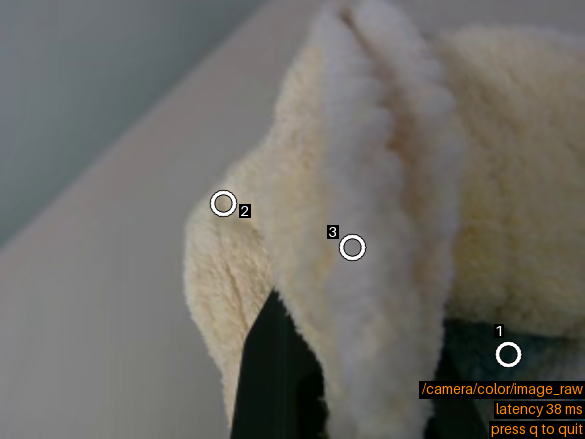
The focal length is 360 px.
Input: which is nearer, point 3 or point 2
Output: point 3
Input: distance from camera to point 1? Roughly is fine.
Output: approx. 0.07 meters
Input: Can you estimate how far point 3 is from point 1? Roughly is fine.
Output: approx. 0.04 meters
